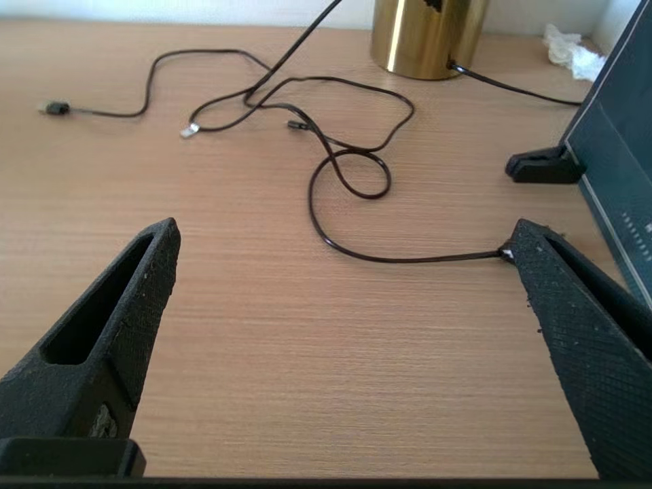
Check which of pixel 52,220 and pixel 483,124 is farther from the camera.

pixel 483,124

I want to know how far pixel 582,305 is from the camera. I need it in meters.

0.092

Depth-wise, pixel 359,159 or pixel 315,388: which comes first?

pixel 315,388

What's the camera's distance to pixel 159,183 in meters?

0.382

Along the viewing direction, how far away is pixel 170,172 in meters?

0.390

